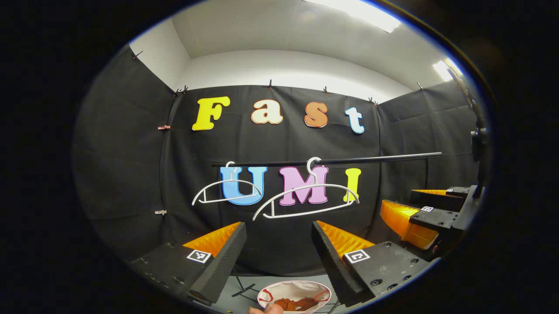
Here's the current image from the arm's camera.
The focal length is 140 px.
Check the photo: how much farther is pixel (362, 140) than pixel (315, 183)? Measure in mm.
627 mm.
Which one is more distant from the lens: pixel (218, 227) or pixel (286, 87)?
My answer is pixel (286, 87).
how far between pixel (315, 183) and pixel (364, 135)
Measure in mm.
955 mm
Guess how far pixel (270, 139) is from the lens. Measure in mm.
Approximately 990 mm.
